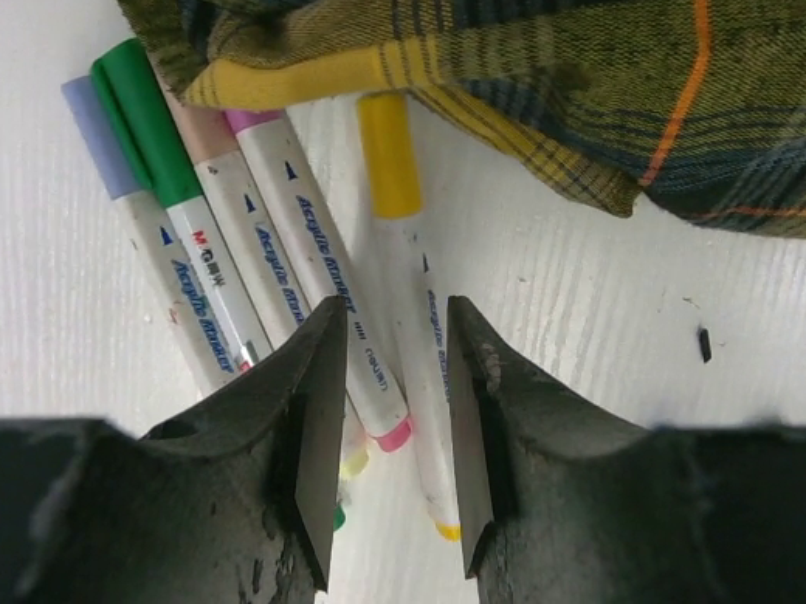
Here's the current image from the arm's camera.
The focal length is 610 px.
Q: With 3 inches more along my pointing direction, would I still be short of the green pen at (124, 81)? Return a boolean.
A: false
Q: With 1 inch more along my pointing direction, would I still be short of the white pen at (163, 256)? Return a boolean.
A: false
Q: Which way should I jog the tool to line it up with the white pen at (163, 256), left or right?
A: left
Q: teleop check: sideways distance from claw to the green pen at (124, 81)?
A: left by 64 millimetres
